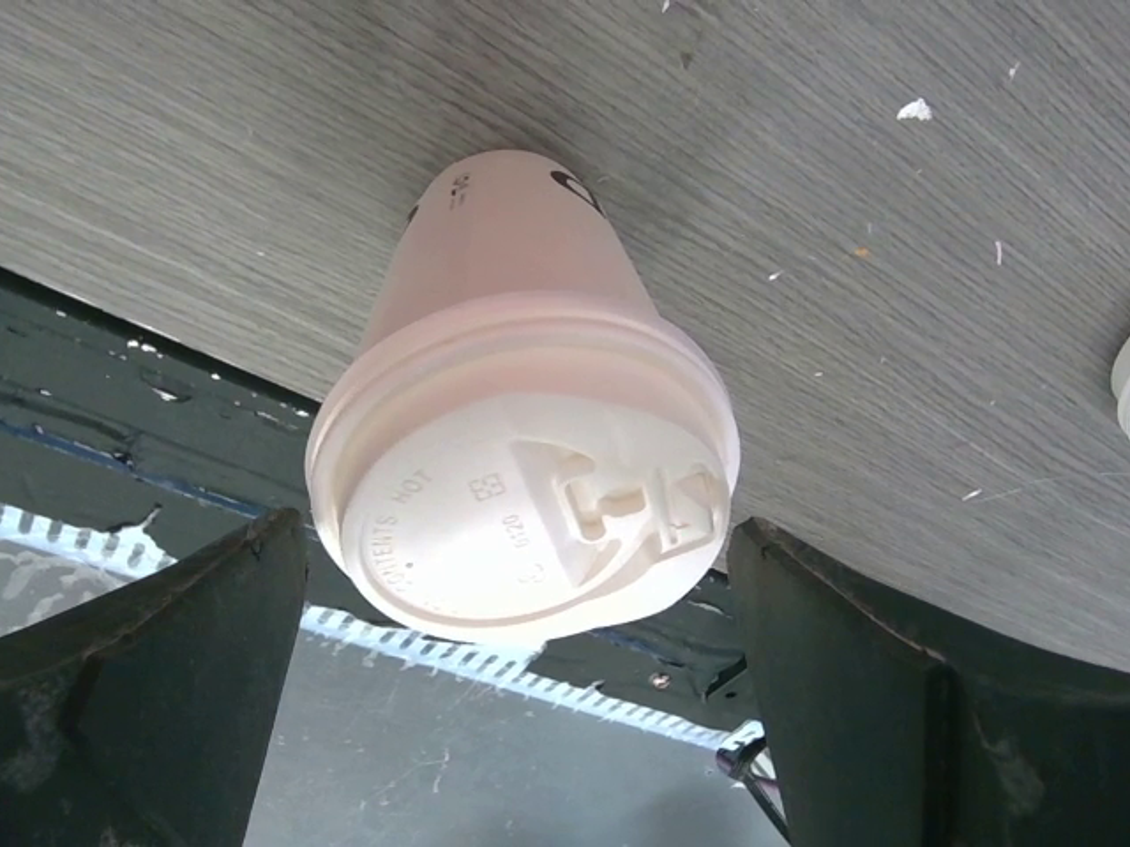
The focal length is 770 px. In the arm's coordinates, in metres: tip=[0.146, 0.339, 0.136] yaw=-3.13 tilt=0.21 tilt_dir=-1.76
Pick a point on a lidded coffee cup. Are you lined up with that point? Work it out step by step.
Lidded coffee cup: at (525, 477)
Going straight down, the gripper lands at: (515, 517)
Gap right in the picture ≈ 0.001 m
Gap up in the picture ≈ 0.011 m
Picture right, in the arm's axes = (cos(yaw), sin(yaw)) = (cos(-3.13), sin(-3.13)) = (-1.000, -0.012)
Picture up, in the arm's axes = (-sin(yaw), cos(yaw)) = (0.012, -1.000)
Move = gap right × picture right + gap up × picture up = 0.001 × (-1.000, -0.012) + 0.011 × (0.012, -1.000) = (-0.001, -0.011) m
Goal = tip + move = (0.146, 0.339) + (-0.001, -0.011) = (0.145, 0.328) m
Distance to move = √((-0.001)² + (-0.011)²) = 0.011 m
Lined up (within 0.02 m)? 0.011 < 0.02, so yes
